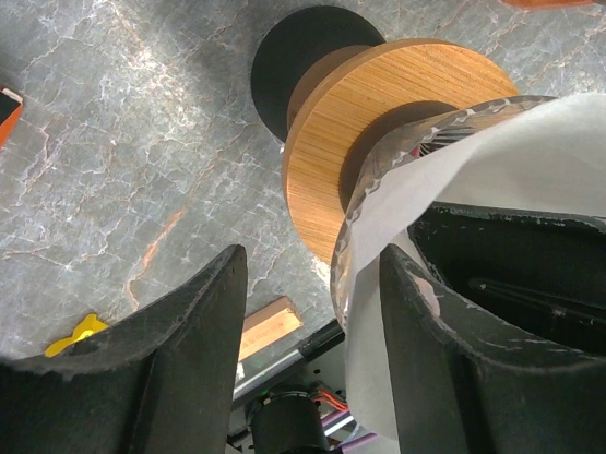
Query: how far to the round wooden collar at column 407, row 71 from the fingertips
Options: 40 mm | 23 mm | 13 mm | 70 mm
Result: 70 mm
